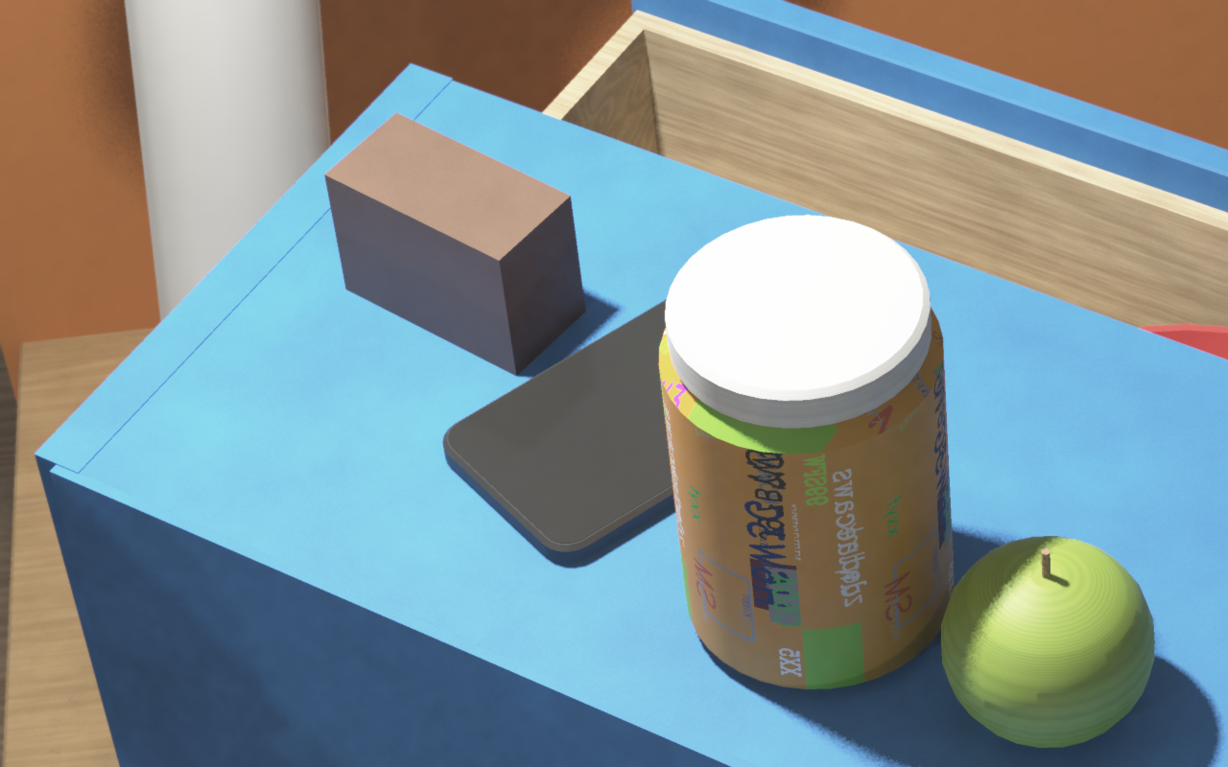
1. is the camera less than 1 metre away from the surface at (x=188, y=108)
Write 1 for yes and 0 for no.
0
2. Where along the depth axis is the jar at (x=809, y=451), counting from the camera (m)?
1.14 metres
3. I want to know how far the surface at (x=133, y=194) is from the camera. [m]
2.17 metres
